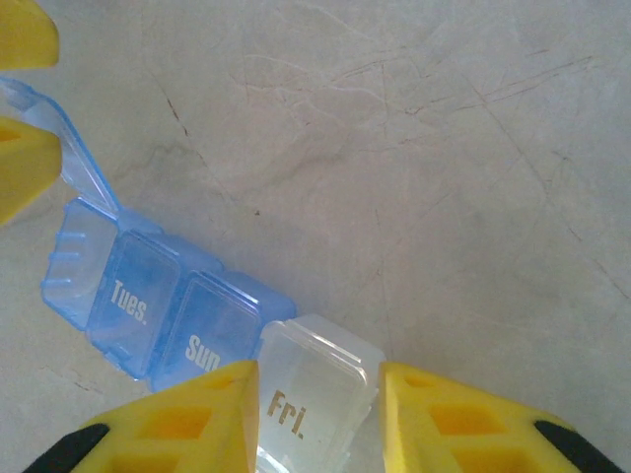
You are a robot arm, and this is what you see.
Q: Q: in the end effector's frame, how should the end effector translate to align with the pill box at (x=318, y=369) (cm)?
A: right by 0.0; up by 0.6
Q: How far away from the viewer does the pill box at (x=318, y=369) sit (cm)?
A: 9.0
